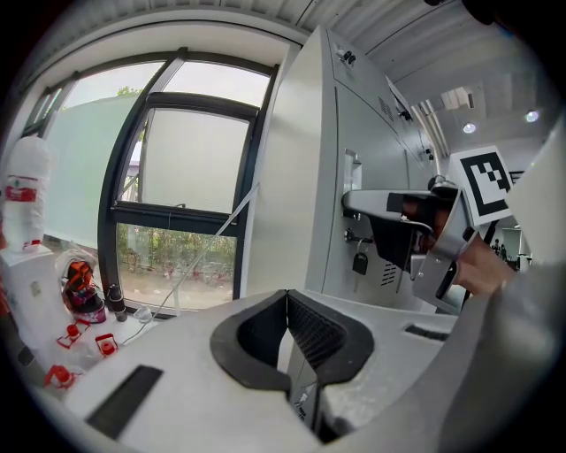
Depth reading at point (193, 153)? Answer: 29.9 inches
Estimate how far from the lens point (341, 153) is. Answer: 7.0 inches
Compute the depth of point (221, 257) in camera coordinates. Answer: 34.0 inches
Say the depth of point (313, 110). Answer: 7.3 inches
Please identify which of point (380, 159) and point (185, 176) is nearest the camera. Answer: point (380, 159)
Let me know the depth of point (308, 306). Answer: 3.0 inches
